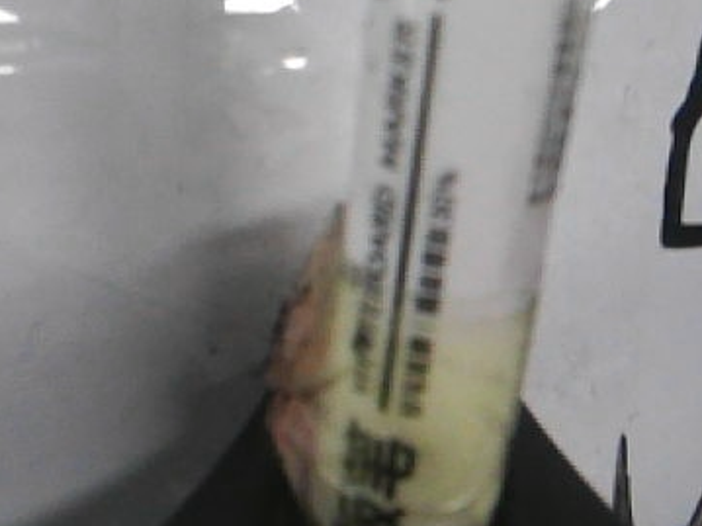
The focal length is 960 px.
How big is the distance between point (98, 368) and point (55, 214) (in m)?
0.021

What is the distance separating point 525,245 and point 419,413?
0.051ft

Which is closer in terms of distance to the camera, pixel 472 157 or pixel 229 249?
pixel 472 157

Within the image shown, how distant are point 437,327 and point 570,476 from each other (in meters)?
0.025

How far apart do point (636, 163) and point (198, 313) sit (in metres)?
0.068

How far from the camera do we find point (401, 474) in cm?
7.6

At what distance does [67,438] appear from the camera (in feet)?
0.407

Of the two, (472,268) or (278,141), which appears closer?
(472,268)

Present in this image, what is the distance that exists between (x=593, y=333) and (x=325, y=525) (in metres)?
0.081

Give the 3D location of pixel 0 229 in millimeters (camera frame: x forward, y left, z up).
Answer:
(111, 39, 4)

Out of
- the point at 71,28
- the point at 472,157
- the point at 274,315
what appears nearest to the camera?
the point at 472,157

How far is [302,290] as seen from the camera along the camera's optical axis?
91 mm

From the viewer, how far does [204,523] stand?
0.262 ft

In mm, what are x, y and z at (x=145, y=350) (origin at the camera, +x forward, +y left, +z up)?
(124, 25, -11)

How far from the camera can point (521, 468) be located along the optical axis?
0.290 feet

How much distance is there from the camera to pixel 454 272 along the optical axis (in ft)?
0.227

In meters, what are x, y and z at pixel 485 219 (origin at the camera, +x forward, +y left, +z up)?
(0.067, -0.009, 0.003)

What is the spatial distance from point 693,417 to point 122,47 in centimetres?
11.3

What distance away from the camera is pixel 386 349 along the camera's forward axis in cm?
7.4

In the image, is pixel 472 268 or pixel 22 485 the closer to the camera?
pixel 472 268

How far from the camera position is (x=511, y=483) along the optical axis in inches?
3.39

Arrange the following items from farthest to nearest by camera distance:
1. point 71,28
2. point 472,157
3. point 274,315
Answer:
point 274,315, point 71,28, point 472,157

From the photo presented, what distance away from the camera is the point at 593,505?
0.275ft
